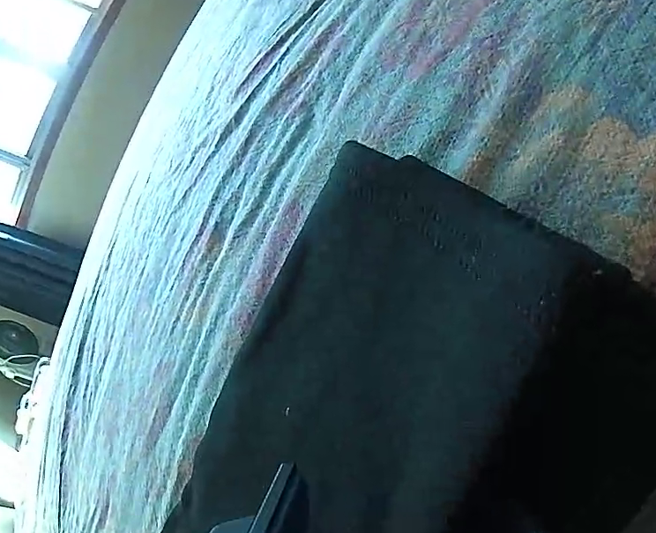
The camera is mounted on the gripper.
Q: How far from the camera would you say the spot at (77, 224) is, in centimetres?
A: 304.9
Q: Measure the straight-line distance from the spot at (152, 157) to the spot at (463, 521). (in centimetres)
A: 88.7
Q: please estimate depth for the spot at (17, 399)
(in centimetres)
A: 241.2
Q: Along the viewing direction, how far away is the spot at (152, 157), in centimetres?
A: 88.7
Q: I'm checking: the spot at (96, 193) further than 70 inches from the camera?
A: yep
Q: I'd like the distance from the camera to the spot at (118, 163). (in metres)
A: 3.030
